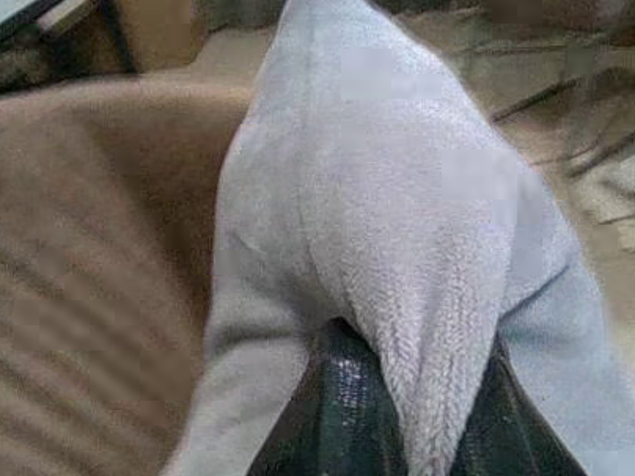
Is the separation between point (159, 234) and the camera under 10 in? No
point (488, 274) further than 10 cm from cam No
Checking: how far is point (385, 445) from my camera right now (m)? Approximately 0.062 m
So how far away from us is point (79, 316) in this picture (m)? Approximately 0.475 m
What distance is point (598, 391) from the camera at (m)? Approximately 0.113 m
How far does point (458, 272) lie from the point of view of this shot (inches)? Approximately 3.1 in
